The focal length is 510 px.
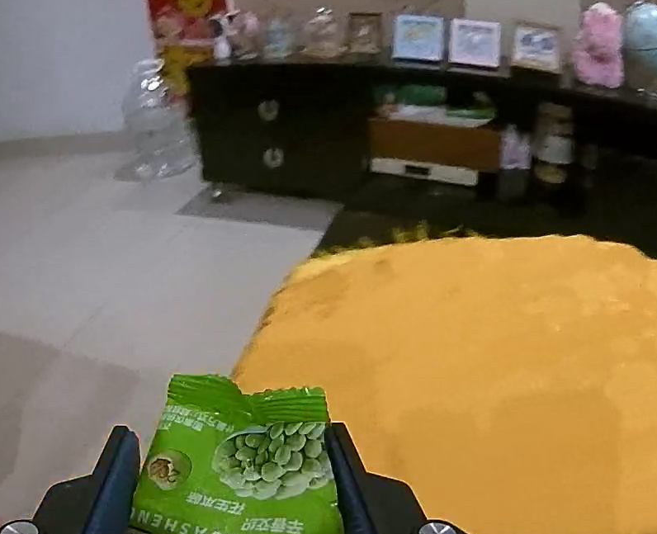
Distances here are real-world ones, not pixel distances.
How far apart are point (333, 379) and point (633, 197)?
1.073m

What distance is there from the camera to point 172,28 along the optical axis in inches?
66.48

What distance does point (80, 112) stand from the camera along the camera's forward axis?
2067 mm

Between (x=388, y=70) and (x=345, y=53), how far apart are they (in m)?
0.148

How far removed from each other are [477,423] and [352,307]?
0.157 m

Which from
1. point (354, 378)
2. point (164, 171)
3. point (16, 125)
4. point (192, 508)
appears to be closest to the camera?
point (192, 508)

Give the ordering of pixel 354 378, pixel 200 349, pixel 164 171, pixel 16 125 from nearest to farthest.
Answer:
1. pixel 354 378
2. pixel 200 349
3. pixel 164 171
4. pixel 16 125

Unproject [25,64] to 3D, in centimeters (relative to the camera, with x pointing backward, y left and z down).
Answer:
(-198.8, 138.6, -101.9)

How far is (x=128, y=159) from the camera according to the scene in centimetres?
198.0

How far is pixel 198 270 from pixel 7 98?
1803 millimetres

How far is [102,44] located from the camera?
1.843m

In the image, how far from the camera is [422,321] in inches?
16.90

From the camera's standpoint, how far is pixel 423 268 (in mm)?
494

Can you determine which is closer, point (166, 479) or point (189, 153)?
point (166, 479)

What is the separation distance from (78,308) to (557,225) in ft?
4.018

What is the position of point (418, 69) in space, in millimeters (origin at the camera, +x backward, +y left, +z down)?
(-1168, -232, -478)

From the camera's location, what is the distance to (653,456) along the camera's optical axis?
299mm

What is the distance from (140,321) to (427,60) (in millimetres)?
940

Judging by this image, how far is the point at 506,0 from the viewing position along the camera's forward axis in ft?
4.433

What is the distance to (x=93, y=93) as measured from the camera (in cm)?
199.4

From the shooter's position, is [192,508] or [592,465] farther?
[592,465]

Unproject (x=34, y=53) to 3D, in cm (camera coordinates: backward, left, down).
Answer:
(-194.1, 130.7, -104.7)

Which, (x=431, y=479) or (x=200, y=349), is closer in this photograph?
(x=431, y=479)
